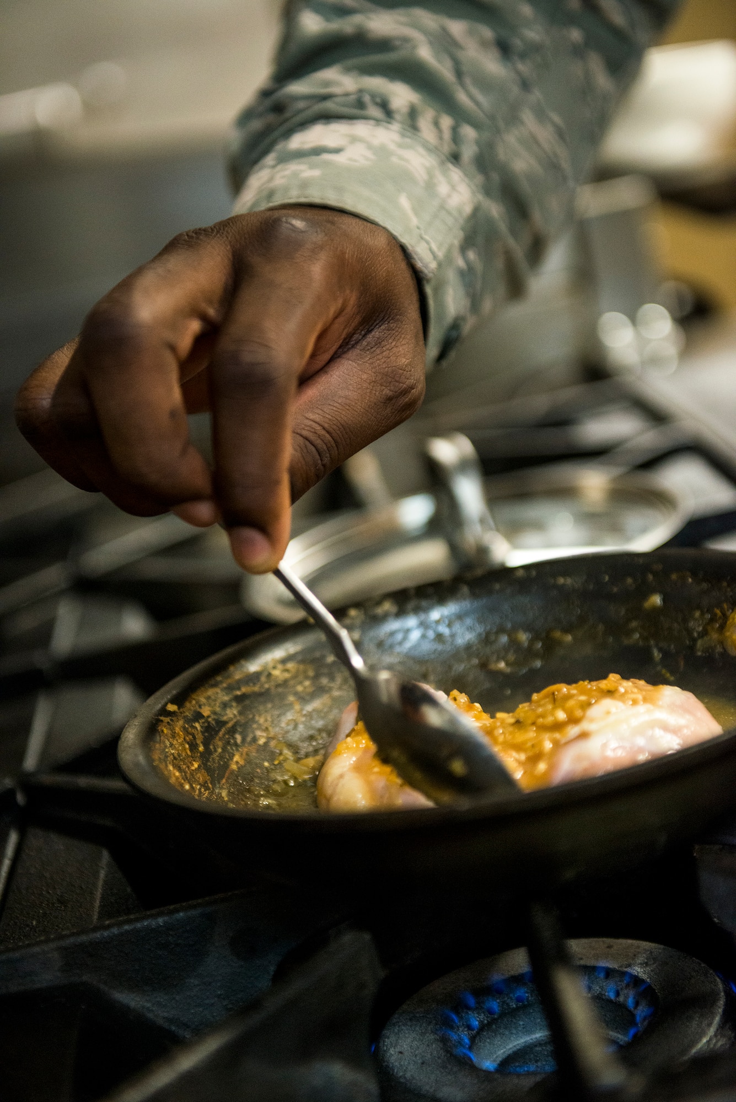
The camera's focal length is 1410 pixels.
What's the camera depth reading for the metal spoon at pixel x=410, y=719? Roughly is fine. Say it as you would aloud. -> Four hundred eighty-six millimetres.
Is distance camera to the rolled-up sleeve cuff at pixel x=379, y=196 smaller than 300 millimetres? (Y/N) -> N.
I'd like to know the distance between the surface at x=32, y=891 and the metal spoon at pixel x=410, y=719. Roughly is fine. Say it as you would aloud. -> One hundred sixty-nine millimetres.
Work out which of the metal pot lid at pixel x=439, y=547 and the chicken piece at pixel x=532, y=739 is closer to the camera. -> The chicken piece.
